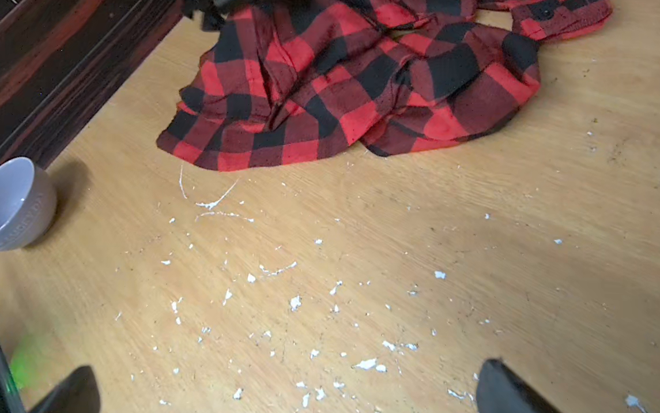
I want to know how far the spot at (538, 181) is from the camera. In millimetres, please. 317 millimeters
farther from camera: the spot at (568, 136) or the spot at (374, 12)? the spot at (374, 12)
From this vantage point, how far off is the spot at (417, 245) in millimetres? 322 millimeters
